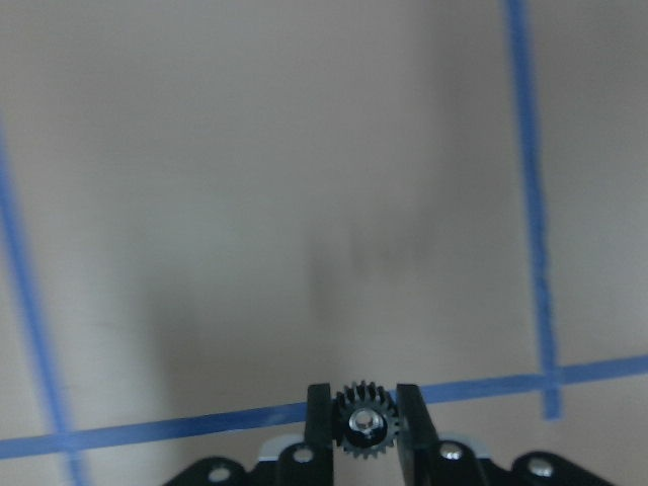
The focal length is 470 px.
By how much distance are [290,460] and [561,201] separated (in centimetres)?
17.2

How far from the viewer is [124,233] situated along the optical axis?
205 mm

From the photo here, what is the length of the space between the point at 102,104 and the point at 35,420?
14.4cm

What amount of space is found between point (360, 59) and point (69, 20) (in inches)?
4.83

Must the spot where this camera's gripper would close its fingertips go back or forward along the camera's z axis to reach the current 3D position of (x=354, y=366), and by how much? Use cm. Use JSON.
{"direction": "forward", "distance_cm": 5.7}

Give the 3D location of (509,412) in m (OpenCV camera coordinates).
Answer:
(0.088, 0.080, 0.225)

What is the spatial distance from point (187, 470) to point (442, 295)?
0.143 meters

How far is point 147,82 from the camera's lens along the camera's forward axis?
199 mm

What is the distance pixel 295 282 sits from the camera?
0.212 meters

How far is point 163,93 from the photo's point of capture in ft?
0.655

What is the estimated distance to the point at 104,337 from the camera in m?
0.209

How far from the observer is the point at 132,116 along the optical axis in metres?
0.200

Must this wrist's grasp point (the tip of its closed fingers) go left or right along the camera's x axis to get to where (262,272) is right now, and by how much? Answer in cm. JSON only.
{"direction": "left", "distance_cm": 4.1}

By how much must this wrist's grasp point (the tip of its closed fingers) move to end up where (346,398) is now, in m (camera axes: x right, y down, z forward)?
(-0.006, -0.010, -0.015)

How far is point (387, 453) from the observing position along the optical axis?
4.48 inches

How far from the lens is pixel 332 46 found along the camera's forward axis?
0.202m

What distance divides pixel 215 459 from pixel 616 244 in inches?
7.92

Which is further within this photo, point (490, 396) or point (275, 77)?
point (490, 396)

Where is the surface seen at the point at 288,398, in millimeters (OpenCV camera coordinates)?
(-18, 71, 217)

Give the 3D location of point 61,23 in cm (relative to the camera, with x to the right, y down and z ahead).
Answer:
(-11.0, -9.2, 19.4)

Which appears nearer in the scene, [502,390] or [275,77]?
[275,77]

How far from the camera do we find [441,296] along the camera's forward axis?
0.710ft

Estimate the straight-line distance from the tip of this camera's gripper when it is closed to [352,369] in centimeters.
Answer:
5.7

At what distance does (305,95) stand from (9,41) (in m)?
0.124
